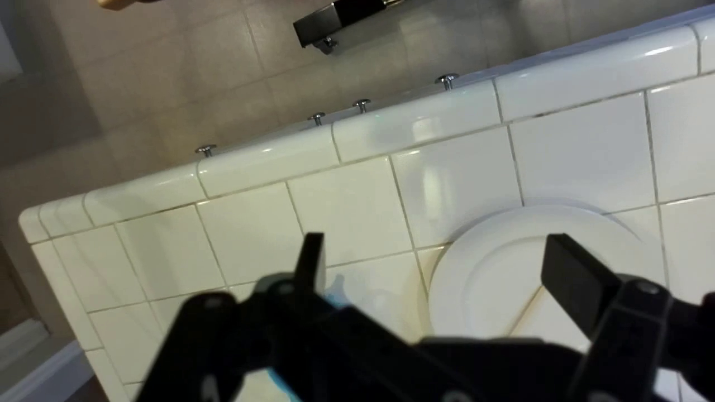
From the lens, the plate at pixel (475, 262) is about 40.1 centimetres away.
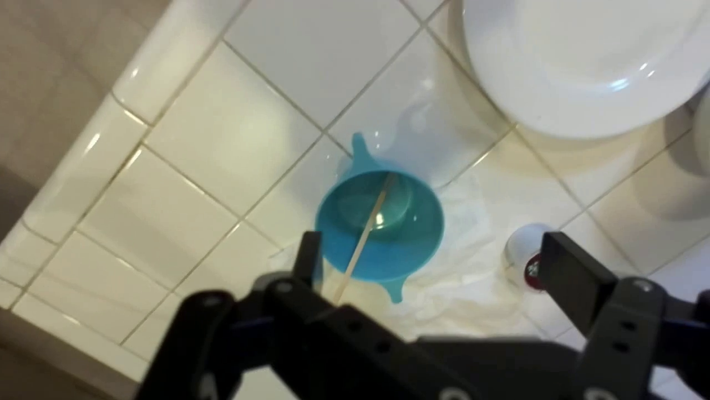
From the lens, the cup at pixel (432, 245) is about 31.8 centimetres away.
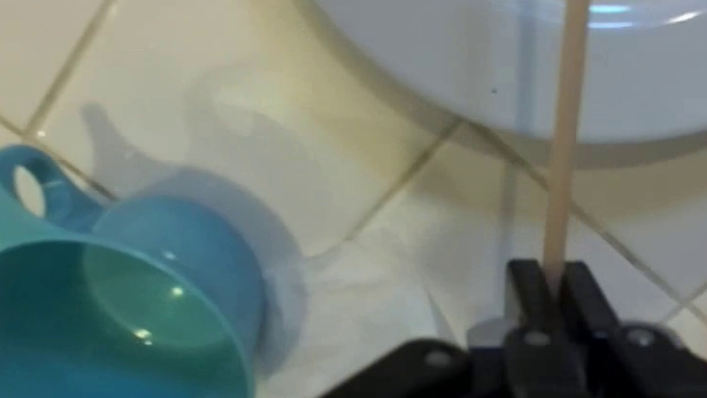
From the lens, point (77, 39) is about 25.2 centimetres away.
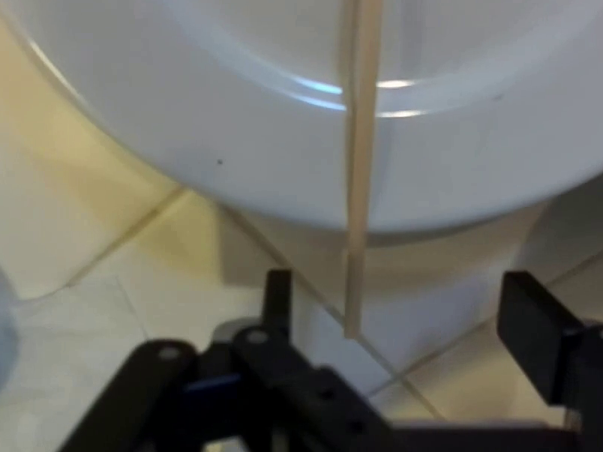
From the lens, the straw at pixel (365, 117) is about 15.5 centimetres away.
